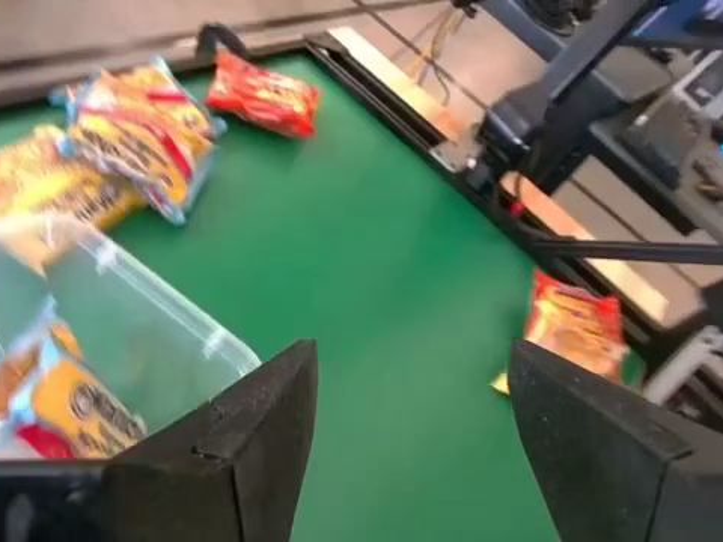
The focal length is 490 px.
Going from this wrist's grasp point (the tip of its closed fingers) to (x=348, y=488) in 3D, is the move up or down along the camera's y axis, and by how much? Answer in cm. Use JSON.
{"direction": "down", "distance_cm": 17.0}

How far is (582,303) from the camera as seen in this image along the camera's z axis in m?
0.611

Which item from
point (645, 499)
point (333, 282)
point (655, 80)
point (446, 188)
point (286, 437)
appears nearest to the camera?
point (645, 499)

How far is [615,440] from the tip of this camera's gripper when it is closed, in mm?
49

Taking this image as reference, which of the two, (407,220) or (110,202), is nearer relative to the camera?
(110,202)

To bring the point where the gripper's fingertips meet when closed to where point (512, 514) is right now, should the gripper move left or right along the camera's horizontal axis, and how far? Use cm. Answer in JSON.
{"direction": "right", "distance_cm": 13.6}

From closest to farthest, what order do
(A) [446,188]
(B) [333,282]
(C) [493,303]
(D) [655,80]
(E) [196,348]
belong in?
(E) [196,348] < (B) [333,282] < (C) [493,303] < (A) [446,188] < (D) [655,80]

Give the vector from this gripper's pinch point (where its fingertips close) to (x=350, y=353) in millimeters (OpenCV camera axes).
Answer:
(-24, 65, 397)

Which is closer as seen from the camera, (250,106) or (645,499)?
(645,499)

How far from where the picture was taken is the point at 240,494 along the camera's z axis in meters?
0.062

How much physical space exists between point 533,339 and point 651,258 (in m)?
0.219

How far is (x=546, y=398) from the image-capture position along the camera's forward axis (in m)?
0.086

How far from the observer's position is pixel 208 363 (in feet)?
1.019

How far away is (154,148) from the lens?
494 mm

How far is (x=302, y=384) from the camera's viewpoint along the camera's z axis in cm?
8.9

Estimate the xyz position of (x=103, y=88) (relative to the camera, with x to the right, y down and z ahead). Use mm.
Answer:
(-260, -184, 493)

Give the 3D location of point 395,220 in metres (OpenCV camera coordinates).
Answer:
(0.046, -0.068, 0.658)

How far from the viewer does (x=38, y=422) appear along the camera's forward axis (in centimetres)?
26.7

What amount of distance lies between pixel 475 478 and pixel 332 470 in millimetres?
149

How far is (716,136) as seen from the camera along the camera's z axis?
1.223 meters

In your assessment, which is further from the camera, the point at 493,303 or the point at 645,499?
the point at 493,303

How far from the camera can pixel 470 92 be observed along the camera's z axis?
9.748ft

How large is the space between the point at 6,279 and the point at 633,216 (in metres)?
3.269

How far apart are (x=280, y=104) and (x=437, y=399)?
0.418m

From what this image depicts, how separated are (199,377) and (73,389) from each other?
74 millimetres

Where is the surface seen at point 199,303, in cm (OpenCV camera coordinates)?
(-15.7, 3.1, 47.4)

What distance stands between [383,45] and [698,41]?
7.039 feet
